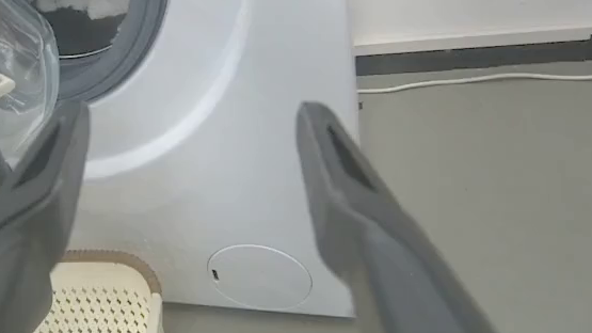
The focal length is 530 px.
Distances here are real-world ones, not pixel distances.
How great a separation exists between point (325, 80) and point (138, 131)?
0.191 meters

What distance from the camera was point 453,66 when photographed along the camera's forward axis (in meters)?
0.997

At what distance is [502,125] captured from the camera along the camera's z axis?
2.925 ft

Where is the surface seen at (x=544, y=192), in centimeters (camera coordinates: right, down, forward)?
(32.0, 3.0, 78.1)

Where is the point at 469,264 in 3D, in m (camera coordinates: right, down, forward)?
(0.201, 0.113, 0.705)

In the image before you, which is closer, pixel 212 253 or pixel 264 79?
pixel 264 79

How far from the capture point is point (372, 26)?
3.144ft

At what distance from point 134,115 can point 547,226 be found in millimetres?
538

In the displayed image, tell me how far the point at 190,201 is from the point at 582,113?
658 mm

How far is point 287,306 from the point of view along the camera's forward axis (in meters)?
0.624

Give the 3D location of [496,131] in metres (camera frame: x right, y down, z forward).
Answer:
(0.299, -0.057, 0.882)

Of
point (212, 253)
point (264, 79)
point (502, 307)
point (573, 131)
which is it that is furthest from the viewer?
point (573, 131)

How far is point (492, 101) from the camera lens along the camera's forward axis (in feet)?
3.080

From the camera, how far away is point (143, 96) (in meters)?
0.464

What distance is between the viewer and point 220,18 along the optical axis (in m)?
0.407

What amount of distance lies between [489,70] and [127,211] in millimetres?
713

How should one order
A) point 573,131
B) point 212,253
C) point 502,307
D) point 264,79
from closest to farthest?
1. point 264,79
2. point 212,253
3. point 502,307
4. point 573,131

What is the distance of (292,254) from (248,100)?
0.632 ft

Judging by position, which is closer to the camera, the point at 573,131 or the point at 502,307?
the point at 502,307

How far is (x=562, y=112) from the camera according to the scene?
899 mm

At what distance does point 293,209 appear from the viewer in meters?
0.519

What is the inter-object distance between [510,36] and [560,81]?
0.349ft
